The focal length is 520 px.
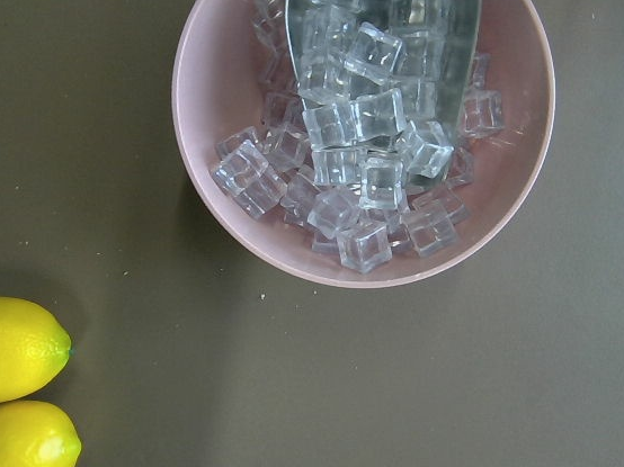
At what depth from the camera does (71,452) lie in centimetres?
33.7

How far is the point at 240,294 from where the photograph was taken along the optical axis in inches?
14.81

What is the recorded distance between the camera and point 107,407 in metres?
0.38

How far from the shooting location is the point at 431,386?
0.38m

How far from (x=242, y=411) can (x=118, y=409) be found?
3.56 inches

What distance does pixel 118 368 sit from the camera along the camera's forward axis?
1.238 ft

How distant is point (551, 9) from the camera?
0.37 m

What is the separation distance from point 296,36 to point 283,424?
266mm

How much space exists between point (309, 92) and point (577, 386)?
28.8 cm

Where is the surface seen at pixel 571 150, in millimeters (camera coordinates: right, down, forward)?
(186, -60, 375)

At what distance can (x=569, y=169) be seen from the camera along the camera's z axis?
0.38 metres

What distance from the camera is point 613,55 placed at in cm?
37.3

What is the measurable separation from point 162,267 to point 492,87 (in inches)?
9.97

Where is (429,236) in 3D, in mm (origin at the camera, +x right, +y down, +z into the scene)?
(67, 2, 299)

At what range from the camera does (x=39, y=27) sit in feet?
1.20

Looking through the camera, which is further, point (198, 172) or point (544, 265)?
point (544, 265)

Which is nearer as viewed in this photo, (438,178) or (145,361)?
(438,178)

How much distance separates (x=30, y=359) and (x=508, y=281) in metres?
0.33

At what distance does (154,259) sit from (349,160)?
0.17 metres

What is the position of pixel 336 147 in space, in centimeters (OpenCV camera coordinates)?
(1.3, -4.8, 29.0)
